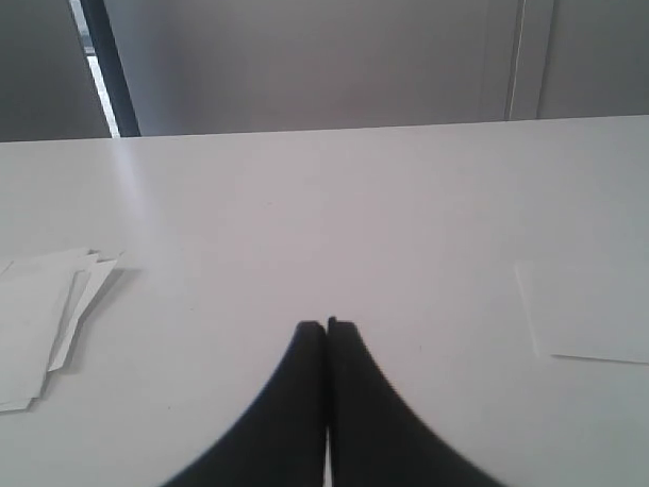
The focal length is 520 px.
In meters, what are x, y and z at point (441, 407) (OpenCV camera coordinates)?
(0.069, 0.097, 0.319)

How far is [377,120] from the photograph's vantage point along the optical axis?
3.064ft

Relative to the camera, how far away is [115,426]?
32.3 cm

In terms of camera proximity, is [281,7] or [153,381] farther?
[281,7]

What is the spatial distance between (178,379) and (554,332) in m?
0.256

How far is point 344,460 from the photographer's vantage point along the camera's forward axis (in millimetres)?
72

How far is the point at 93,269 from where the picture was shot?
464mm

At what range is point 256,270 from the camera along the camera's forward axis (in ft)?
1.483

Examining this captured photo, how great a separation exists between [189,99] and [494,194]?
61.3 centimetres

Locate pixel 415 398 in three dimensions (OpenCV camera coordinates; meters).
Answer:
(0.055, 0.094, 0.325)

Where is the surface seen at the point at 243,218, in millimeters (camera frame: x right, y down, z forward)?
(-84, -26, 536)

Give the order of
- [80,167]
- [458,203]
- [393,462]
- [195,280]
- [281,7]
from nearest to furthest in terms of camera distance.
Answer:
[393,462] < [195,280] < [458,203] < [80,167] < [281,7]

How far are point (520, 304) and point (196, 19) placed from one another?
2.397ft

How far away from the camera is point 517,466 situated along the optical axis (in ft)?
0.934

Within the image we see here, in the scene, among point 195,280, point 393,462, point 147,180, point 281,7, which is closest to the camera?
point 393,462

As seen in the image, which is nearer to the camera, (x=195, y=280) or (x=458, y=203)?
(x=195, y=280)

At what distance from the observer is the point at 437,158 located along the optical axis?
641 millimetres

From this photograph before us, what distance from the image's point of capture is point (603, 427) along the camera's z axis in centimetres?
30.1

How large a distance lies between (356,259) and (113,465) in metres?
0.241

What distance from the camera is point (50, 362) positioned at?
14.62 inches

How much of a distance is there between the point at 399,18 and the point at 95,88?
54.6 cm

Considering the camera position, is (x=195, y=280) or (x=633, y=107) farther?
(x=633, y=107)

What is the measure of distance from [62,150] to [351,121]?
47.4cm
